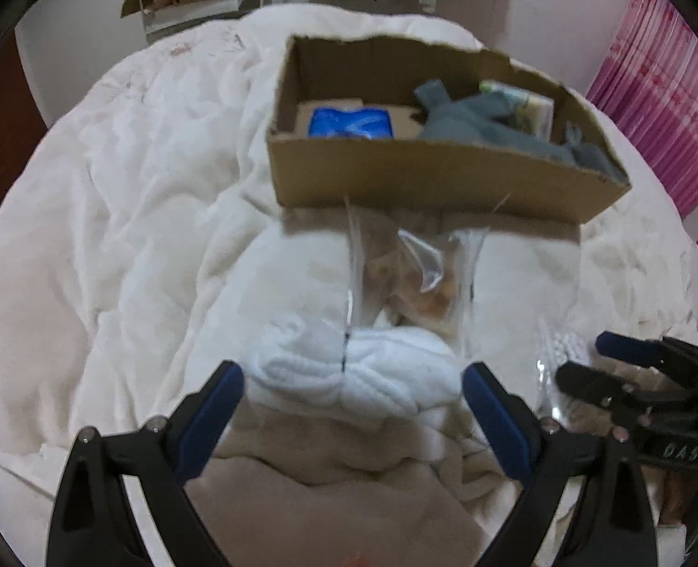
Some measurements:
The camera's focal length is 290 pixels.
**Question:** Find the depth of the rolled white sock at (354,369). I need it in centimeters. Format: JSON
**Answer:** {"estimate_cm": 10.7}

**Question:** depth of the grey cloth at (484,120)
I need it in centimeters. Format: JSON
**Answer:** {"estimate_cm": 15.9}

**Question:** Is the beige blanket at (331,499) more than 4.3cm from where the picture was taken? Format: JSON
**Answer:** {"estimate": true}

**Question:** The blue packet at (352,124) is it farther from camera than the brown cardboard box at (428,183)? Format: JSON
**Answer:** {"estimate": true}

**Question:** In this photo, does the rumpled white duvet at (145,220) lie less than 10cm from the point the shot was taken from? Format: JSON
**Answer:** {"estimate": false}

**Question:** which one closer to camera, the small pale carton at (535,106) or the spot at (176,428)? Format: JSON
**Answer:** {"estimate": "spot at (176,428)"}

